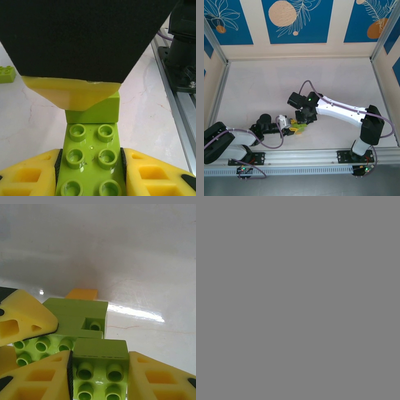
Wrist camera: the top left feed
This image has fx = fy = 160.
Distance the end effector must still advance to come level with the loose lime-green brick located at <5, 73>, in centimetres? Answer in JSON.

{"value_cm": 23}

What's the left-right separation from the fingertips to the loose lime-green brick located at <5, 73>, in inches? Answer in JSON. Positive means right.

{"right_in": -7}

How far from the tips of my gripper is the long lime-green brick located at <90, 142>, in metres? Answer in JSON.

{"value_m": 0.01}

